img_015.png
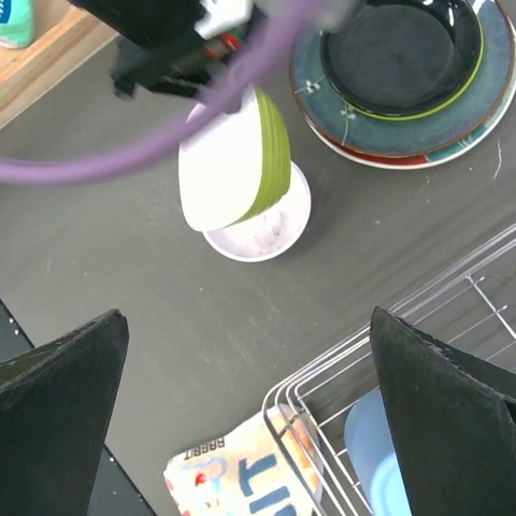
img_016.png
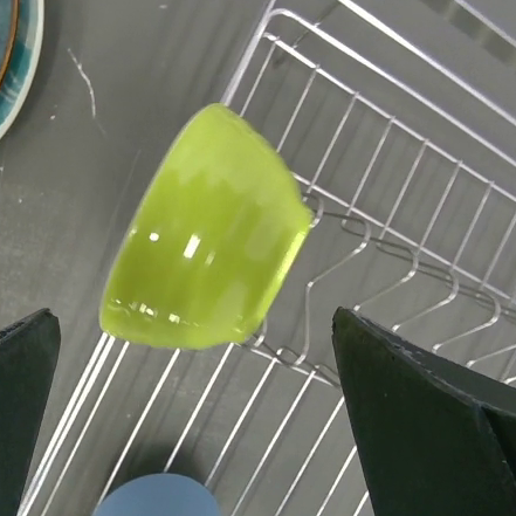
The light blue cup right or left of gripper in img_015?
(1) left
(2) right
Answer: 2
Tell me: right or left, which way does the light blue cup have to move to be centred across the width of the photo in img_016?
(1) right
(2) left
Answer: 1
